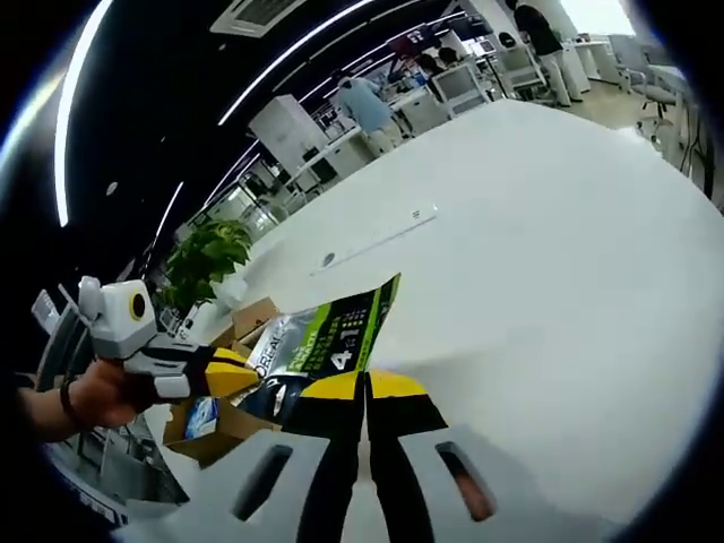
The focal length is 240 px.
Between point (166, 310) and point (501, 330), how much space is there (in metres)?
5.991

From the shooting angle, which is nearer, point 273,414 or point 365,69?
point 273,414

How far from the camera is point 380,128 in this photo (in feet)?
7.462

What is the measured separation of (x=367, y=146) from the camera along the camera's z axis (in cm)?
321.5

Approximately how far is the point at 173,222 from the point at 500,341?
272.07 inches

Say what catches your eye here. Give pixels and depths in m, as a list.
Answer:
- packet (328,334): 0.178 m
- potted plant (209,255): 0.598 m
- box (232,436): 0.199 m

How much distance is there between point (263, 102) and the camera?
414.5 cm

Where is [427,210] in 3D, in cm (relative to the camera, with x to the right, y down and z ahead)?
(11.4, -10.0, 40.7)

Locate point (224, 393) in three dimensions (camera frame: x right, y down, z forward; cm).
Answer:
(-11.7, 10.6, 15.5)

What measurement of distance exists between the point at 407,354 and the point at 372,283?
14.5cm

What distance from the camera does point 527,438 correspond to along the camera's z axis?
0.363 ft

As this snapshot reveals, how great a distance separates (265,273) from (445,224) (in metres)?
0.609

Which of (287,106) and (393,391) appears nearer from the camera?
(393,391)

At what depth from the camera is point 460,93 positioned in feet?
5.637

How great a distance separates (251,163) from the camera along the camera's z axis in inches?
208.53

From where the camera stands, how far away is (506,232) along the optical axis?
262 mm

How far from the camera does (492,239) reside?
10.65 inches

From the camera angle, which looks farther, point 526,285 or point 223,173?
point 223,173
